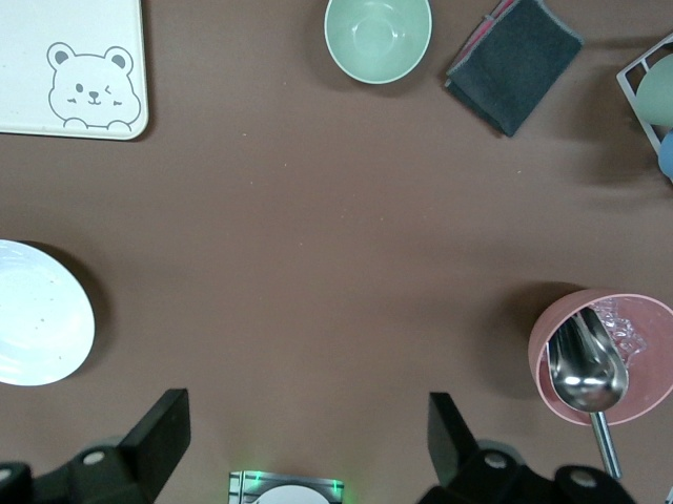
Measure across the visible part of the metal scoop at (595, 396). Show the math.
Actual size ≈ 8.2 cm
Opposite edges: (575, 409), (628, 377)
Size in the image = sqrt((628 - 575)^2 + (409 - 377)^2) = 62 px
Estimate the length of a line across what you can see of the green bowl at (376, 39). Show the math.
Actual size ≈ 11.7 cm
Opposite edges: (327, 42), (428, 42)
Size in the image = 428 - 327 = 101 px
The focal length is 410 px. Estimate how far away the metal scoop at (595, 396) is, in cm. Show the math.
Depth = focal length * actual size / size in the image = 410 * 8.2 / 62 = 54.2 cm
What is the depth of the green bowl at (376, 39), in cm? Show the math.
Depth = focal length * actual size / size in the image = 410 * 11.7 / 101 = 47.5 cm
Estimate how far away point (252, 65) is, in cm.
51.0
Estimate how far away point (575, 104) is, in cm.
52.6
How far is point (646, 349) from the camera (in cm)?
58.3
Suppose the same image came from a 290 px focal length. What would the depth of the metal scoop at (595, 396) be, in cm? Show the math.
Depth = focal length * actual size / size in the image = 290 * 8.2 / 62 = 38.4 cm
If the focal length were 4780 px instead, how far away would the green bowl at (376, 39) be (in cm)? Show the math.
Depth = focal length * actual size / size in the image = 4780 * 11.7 / 101 = 553.7 cm
